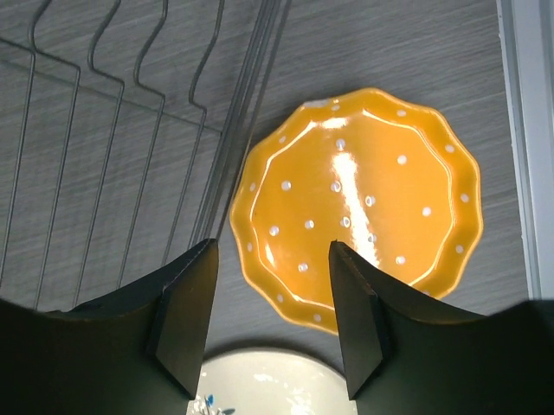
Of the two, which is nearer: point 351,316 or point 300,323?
point 351,316

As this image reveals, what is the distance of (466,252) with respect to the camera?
270 mm

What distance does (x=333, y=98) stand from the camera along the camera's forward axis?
242 millimetres

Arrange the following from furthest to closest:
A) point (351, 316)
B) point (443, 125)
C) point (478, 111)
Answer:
point (478, 111) → point (443, 125) → point (351, 316)

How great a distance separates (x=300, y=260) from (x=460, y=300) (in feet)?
0.507

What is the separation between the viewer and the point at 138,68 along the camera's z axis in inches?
10.06

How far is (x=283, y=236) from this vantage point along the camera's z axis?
0.277m

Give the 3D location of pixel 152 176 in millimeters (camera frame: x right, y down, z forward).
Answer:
(-102, -25, 275)

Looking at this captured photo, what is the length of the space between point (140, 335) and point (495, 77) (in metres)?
0.310

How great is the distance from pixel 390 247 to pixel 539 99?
176 mm

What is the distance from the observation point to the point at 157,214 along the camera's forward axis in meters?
0.281

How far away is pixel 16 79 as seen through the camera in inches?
10.03

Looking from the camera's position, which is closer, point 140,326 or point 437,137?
point 140,326

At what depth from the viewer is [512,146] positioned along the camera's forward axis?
0.913 feet

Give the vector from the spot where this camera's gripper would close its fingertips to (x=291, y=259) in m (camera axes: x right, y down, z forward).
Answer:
(0.013, 0.026, 0.132)

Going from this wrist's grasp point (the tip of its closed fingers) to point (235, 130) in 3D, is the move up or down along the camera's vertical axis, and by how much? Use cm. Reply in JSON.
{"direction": "up", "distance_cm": 7.8}

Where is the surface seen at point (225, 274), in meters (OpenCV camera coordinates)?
(-0.046, 0.059, 0.294)

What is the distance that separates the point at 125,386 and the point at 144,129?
9.25 inches

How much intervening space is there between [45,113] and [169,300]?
254 mm

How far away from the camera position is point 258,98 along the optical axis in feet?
0.867

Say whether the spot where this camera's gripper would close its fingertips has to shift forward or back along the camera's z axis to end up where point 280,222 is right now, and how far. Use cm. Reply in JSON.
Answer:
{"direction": "forward", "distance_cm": 12.5}

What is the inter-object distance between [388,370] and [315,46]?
9.61 inches

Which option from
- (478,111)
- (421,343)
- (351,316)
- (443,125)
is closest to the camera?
(421,343)

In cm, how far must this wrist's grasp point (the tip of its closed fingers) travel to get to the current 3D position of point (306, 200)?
12.7

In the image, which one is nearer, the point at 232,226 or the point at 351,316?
the point at 351,316

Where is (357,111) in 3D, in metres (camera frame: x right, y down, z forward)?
(0.059, -0.072, 0.255)

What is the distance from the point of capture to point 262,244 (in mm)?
276
